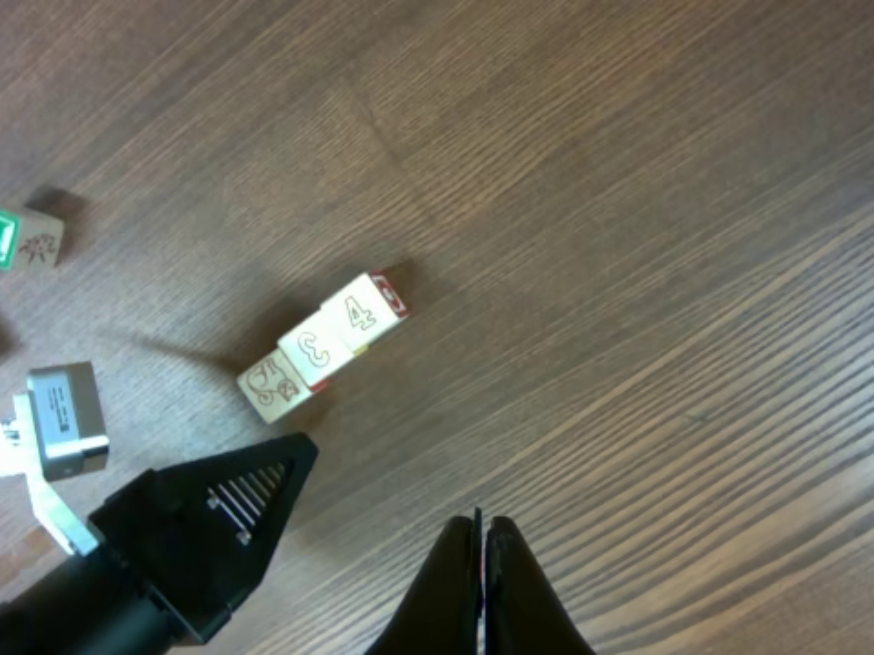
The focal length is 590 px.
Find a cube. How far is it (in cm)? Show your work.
Position in the image: (10, 238)
Edge pixels: (6, 269), (18, 212)
Span in pixels = sqrt((18 - 6)^2 + (269 - 212)^2) = 58 px
True span ≈ 3.1 cm
Distance = focal length * true span / span in pixels = 590 * 3.1 / 58 = 31.5 cm
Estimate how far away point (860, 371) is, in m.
0.307
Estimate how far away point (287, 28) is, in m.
0.316
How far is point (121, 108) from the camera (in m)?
0.330
